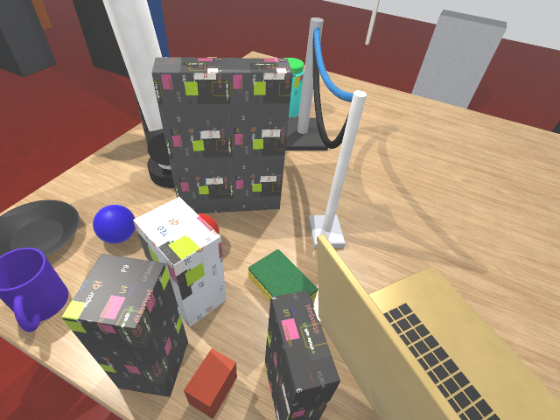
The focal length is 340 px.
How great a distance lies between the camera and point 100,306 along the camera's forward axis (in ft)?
1.030

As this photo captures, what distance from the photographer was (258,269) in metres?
0.550

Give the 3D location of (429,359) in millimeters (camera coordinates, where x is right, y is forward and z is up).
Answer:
(209, 482, -209)

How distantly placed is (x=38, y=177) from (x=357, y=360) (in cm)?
194.5

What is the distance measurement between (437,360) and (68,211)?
65.1 centimetres

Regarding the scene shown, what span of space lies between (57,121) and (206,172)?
205.5cm

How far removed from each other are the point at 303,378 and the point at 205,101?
38.8 centimetres

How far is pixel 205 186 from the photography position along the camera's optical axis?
61.7 cm

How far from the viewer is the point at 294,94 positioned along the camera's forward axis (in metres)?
0.871

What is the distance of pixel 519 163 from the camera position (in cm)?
85.7

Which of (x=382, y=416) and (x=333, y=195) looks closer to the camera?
(x=382, y=416)

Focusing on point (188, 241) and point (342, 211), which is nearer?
point (188, 241)

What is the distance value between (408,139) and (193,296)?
0.694m

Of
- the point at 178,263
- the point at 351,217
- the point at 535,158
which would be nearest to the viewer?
the point at 178,263

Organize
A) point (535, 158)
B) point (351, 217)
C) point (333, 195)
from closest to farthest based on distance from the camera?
1. point (333, 195)
2. point (351, 217)
3. point (535, 158)

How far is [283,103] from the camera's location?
52.2 centimetres

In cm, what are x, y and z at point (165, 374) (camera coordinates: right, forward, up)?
(-13.4, 40.5, -19.3)

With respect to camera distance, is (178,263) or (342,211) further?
(342,211)

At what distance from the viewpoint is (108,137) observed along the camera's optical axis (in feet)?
6.753

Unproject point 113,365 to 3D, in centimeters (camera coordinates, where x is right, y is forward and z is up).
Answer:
(-18.3, 37.8, -17.1)

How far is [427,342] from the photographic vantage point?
1.637ft

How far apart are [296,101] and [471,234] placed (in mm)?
516

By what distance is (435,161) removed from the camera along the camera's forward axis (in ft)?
2.748
